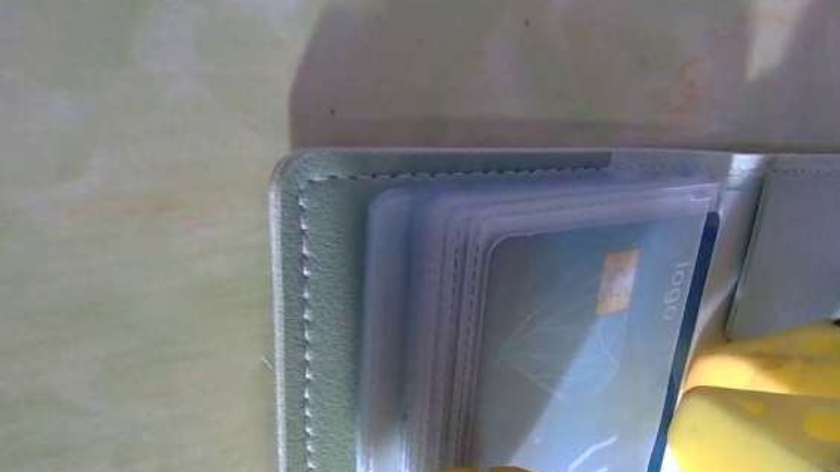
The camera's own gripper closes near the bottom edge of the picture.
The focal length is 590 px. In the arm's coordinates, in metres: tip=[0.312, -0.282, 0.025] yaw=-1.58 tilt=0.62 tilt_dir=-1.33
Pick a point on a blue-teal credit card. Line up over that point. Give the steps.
Blue-teal credit card: pixel (584, 310)
Going straight down, the gripper lands at: (483, 459)
Error right in the image ≈ 0.018 m
Error up in the image ≈ 0.023 m
Image right, in the arm's axes = (cos(yaw), sin(yaw)) = (cos(-1.58), sin(-1.58)) = (-0.009, -1.000)
Image up, in the arm's axes = (-sin(yaw), cos(yaw)) = (1.000, -0.009)
Move = error right * image right + error up * image up = 0.018 * (-0.009, -1.000) + 0.023 * (1.000, -0.009) = (0.023, -0.018) m
Target = tip + move = (0.312, -0.282) + (0.023, -0.018) = (0.335, -0.300) m
Length of the move = sqrt(0.023^2 + (-0.018)^2) = 0.029 m
Lined up to begin with (within 0.02 m)? 0.029 >= 0.02, so no
